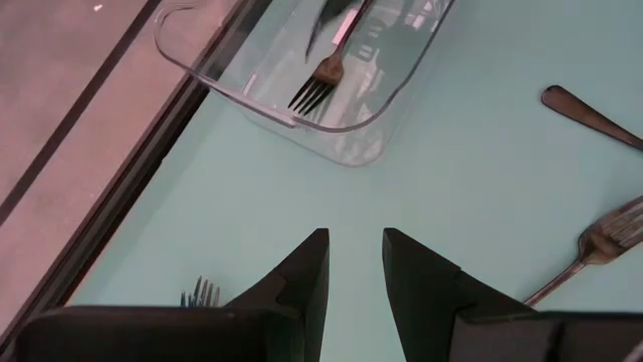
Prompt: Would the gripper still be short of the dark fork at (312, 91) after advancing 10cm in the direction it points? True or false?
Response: True

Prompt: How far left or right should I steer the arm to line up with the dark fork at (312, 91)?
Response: 2.2cm to the left

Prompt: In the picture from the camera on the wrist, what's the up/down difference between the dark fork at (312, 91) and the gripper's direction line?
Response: 3.4cm up

